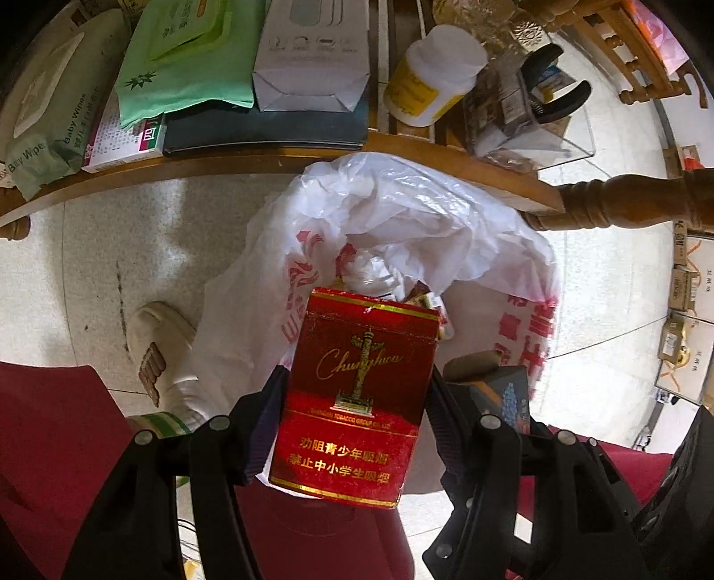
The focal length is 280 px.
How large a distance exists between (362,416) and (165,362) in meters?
0.282

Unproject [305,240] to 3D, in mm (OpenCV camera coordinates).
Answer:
(-31, -38, 169)

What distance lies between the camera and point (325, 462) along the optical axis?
3.57 inches

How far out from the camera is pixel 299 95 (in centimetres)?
12.9

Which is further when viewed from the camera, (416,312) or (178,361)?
(178,361)

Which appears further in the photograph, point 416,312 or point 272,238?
point 272,238

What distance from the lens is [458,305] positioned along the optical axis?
11.32 inches

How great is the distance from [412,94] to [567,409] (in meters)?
0.825

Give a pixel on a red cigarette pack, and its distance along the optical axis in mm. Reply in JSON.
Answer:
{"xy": [357, 397], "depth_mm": 99}

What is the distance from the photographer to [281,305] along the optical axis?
169 mm

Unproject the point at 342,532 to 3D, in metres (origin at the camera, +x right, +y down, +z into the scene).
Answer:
(-0.014, 0.269, 0.233)

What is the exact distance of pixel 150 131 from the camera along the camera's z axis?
12.5 cm

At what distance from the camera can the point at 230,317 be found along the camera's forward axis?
0.136 meters

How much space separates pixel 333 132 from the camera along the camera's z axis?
0.512 ft

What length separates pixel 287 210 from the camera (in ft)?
0.420

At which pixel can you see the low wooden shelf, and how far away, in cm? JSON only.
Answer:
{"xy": [277, 156], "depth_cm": 16.6}

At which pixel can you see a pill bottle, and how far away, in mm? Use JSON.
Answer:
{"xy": [433, 76], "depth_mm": 118}

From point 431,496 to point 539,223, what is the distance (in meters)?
0.588

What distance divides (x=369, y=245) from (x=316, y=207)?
15.6 cm
